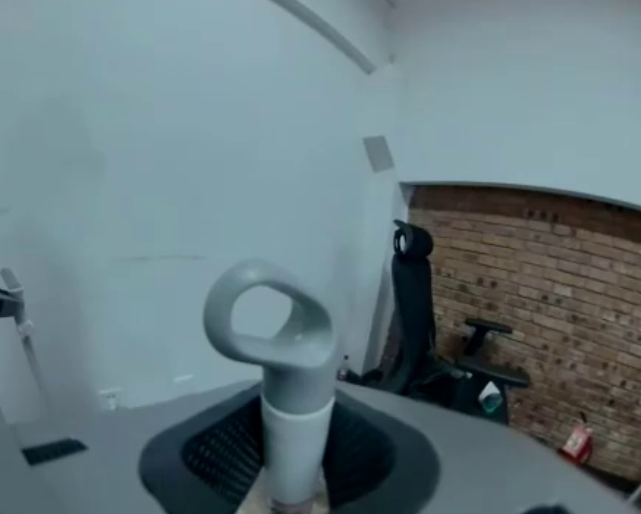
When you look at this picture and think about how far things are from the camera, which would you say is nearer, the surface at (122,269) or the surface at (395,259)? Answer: The surface at (122,269).
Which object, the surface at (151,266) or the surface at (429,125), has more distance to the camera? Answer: The surface at (429,125).
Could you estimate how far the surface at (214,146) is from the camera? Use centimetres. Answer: 69.1 centimeters.
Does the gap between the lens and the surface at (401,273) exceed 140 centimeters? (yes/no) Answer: No.
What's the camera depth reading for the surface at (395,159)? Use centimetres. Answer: 128.5 centimeters.
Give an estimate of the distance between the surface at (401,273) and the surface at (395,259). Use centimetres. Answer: 6.3 centimeters.
